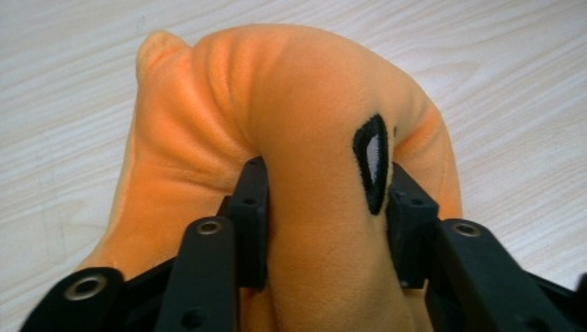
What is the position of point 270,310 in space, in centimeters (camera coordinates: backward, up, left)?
(-8.0, -3.9, 0.6)

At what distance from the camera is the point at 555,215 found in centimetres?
14.8

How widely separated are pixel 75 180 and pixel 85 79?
77mm

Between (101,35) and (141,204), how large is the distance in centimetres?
16.0

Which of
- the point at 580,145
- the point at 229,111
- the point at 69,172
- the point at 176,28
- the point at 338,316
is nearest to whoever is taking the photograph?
the point at 338,316

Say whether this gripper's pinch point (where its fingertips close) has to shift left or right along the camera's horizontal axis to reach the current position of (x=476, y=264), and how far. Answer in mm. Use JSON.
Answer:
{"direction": "right", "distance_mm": 28}

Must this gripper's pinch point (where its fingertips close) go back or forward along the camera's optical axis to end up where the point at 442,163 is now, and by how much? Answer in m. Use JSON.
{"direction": "forward", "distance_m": 0.030}

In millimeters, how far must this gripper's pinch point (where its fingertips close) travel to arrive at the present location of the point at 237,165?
39

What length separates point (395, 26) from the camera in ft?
0.665

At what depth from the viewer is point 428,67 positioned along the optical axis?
188mm

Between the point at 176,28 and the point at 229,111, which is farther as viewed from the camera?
the point at 176,28

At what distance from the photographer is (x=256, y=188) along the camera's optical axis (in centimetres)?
8.7

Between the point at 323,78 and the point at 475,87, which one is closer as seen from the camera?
the point at 323,78

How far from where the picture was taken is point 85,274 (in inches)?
2.41

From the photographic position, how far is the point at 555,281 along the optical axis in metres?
0.137

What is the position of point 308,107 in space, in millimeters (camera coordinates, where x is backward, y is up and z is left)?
(-90, 18, -4)

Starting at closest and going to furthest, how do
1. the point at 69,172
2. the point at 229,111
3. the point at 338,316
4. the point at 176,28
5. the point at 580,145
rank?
1. the point at 338,316
2. the point at 229,111
3. the point at 580,145
4. the point at 69,172
5. the point at 176,28

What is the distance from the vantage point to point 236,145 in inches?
4.98

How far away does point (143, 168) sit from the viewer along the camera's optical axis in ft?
0.481

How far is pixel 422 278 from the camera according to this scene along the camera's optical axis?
3.17 inches

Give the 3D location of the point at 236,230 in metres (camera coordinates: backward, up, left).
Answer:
(-0.078, -0.017, 0.015)

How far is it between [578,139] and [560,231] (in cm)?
5.5

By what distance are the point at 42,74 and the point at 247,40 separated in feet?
0.597

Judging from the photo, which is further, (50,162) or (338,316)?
(50,162)

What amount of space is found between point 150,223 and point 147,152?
3.4cm

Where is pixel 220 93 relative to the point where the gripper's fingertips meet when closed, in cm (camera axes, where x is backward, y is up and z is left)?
(-1.1, 3.8, 4.0)

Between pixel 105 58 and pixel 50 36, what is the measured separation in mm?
58
